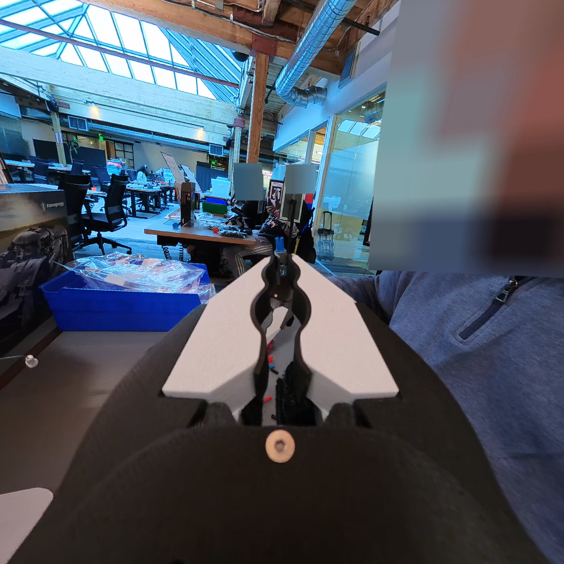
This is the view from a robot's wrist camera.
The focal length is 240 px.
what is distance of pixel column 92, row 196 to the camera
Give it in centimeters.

Approximately 309.6 centimeters

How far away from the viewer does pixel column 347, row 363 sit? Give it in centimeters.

Approximately 7.1 centimeters

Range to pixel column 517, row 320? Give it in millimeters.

Approximately 255 millimeters

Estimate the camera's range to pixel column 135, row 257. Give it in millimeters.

Approximately 627 millimeters

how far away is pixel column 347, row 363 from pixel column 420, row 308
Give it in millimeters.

Approximately 354 millimeters

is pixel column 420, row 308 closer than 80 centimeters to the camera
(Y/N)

Y

